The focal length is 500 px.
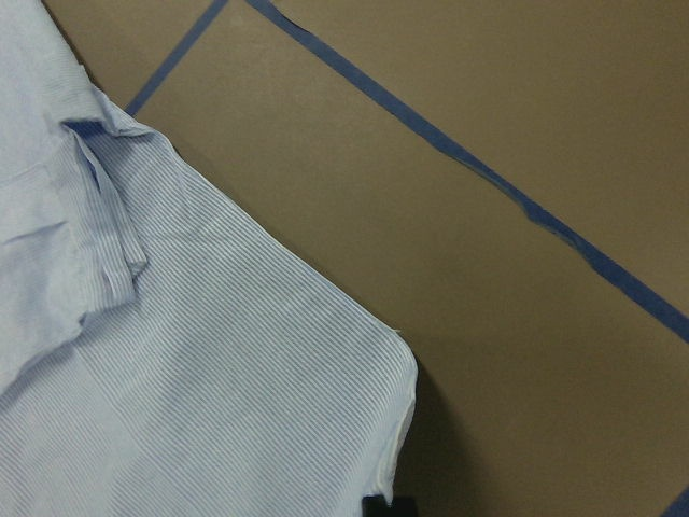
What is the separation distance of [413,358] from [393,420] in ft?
0.12

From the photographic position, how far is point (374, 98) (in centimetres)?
30.7

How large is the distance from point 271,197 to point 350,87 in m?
0.09

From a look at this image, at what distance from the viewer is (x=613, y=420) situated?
24.7cm

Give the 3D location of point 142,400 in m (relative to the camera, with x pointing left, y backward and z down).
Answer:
(0.124, -0.304, 0.088)

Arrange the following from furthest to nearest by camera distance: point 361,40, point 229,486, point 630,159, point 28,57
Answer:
point 28,57 → point 361,40 → point 229,486 → point 630,159

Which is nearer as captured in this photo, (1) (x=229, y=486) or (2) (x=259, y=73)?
(1) (x=229, y=486)

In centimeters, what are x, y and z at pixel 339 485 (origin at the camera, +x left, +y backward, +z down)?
(0.3, -27.0, 12.4)

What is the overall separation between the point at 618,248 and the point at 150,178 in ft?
0.95

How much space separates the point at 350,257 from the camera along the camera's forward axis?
0.29 m

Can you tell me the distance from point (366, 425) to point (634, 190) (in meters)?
0.19

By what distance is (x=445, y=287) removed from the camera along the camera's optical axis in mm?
278

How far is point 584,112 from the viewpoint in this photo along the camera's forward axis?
0.28 meters

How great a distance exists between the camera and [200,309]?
312 millimetres

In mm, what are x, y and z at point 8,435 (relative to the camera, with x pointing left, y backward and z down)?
(219, -322, 116)

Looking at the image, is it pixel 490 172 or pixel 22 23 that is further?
pixel 22 23

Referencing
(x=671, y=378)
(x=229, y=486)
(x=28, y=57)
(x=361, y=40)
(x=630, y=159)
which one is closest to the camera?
(x=671, y=378)

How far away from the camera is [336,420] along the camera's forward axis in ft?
0.91

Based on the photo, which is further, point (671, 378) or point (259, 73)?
point (259, 73)

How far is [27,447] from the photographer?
31.0 cm

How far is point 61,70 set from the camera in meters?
0.36

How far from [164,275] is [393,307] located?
151 millimetres
